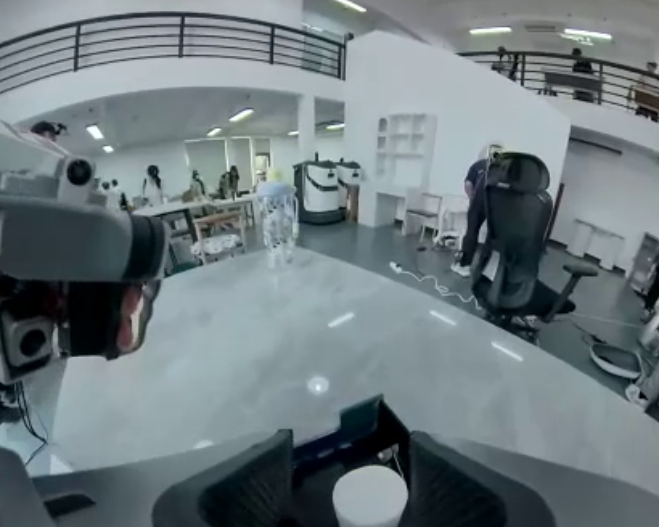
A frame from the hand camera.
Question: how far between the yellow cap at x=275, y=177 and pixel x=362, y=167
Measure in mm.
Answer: 4513 millimeters.

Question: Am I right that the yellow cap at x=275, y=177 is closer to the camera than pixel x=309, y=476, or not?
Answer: No.

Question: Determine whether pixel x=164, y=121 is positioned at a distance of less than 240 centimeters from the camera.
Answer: No.

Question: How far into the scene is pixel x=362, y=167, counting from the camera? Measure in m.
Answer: 4.691 meters.

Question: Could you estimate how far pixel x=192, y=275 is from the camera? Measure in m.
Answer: 0.634 meters.

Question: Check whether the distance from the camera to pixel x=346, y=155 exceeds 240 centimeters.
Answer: Yes.

